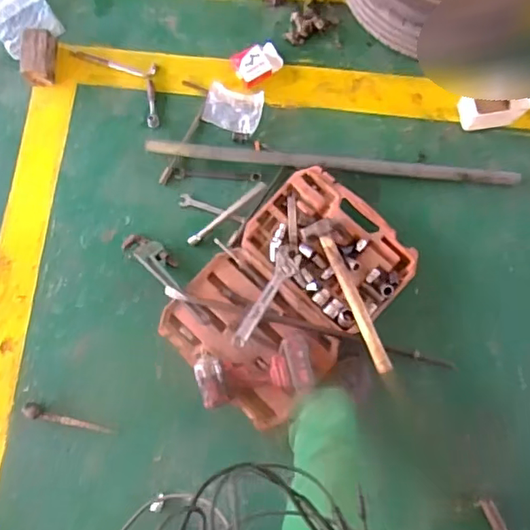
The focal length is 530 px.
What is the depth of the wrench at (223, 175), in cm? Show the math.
Edges: (174, 173), (262, 176)
True span parallel to the image plane ≈ 23.3 cm
Span in the image = √((262 - 174)² + (176 - 173)²) = 88 px
Distance from the camera = focal length × true span / span in the image = 530 × 23.3 / 88 = 140.3 cm
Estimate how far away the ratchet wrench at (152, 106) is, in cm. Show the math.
Edges: (147, 79), (154, 128)
True span parallel to the image plane ≈ 13.9 cm
Span in the image = √((154 - 147)² + (128 - 79)²) = 49 px
Distance from the camera = focal length × true span / span in the image = 530 × 13.9 / 49 = 150.3 cm
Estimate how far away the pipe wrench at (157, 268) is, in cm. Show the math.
Edges: (123, 241), (211, 321)
True span parallel to the image plane ≈ 29.6 cm
Span in the image = √((211 - 123)² + (321 - 241)²) = 119 px
Distance from the camera = focal length × true span / span in the image = 530 × 29.6 / 119 = 131.8 cm
